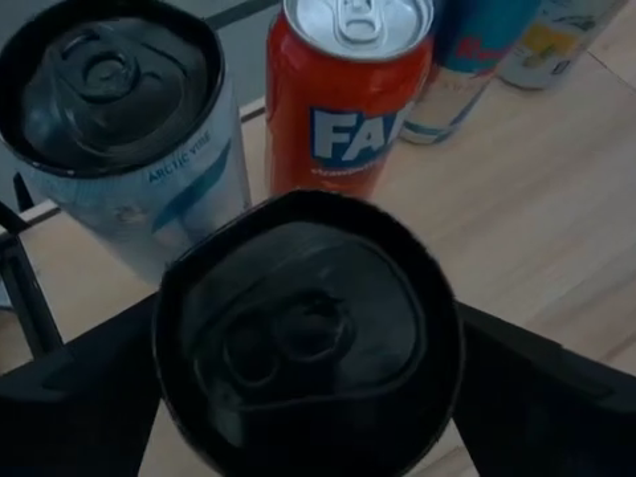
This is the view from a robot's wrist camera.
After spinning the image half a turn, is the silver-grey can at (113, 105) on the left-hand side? No.
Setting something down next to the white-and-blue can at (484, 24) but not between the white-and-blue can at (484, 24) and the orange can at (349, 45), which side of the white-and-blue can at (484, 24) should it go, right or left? Right.
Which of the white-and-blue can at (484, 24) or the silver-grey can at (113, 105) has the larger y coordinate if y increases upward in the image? The white-and-blue can.
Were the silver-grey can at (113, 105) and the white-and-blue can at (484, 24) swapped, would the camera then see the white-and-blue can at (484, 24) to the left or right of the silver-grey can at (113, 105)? Left.
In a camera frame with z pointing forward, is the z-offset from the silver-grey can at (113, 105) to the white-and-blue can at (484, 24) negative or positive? Positive.
